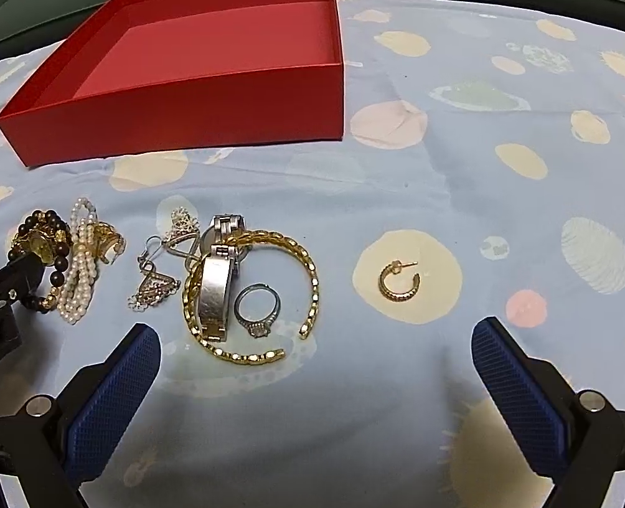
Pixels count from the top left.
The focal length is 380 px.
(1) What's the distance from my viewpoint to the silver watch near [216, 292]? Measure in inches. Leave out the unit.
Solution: 5.7
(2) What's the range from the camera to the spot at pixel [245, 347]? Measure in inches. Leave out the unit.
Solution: 6.0
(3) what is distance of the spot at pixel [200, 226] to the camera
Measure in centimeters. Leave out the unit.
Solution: 18.7
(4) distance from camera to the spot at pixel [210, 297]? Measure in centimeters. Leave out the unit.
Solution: 14.5
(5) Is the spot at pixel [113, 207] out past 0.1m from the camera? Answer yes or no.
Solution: Yes
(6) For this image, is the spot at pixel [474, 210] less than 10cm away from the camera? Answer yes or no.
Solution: No
